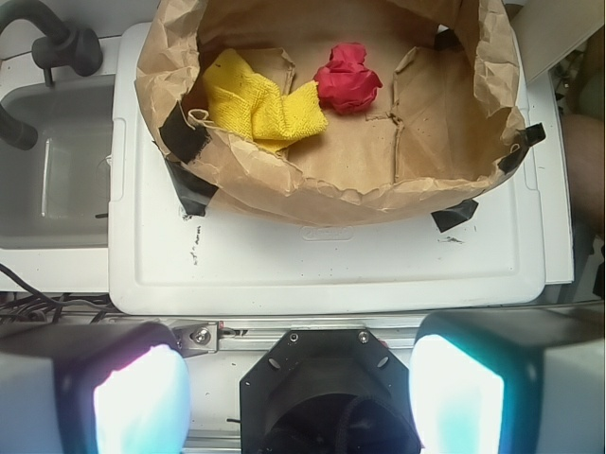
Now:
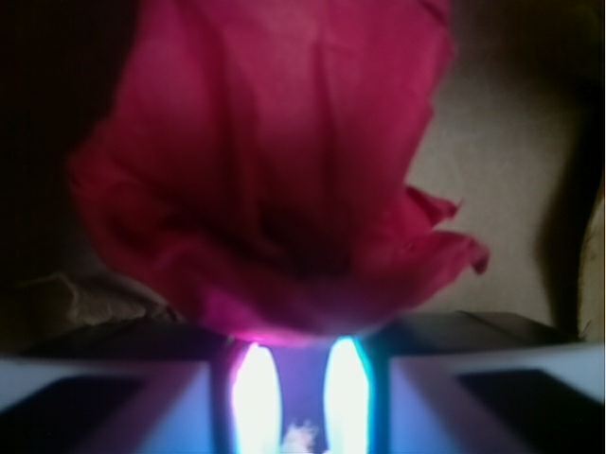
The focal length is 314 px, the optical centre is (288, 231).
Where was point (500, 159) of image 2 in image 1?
[386, 60]
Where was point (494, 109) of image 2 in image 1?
[387, 47]
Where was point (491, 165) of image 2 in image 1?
[382, 61]
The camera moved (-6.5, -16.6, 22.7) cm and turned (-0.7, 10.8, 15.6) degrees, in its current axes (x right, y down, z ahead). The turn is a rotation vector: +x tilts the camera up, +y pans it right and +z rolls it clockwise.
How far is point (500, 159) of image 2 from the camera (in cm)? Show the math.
Same point in image 1: (386, 60)
Lens distortion: too large to triangulate
Depth ≈ 7.9 cm
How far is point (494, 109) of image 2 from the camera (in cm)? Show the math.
Same point in image 1: (387, 47)
Lens distortion: too large to triangulate
Depth ≈ 7.8 cm
